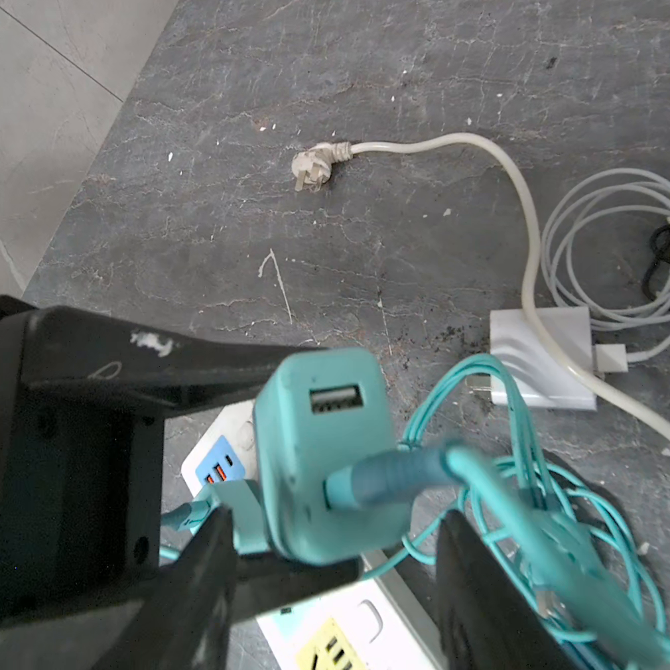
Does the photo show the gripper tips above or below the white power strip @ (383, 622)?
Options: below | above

above

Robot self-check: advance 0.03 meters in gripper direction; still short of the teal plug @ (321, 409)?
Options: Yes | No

No

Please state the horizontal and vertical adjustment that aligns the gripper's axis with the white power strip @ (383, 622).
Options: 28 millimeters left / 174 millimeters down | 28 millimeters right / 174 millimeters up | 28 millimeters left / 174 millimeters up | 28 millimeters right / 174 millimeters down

28 millimeters right / 174 millimeters down

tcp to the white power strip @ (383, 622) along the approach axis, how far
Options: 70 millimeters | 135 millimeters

70 millimeters

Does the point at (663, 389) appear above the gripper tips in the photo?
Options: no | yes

yes

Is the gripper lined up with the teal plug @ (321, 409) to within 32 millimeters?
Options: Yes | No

Yes

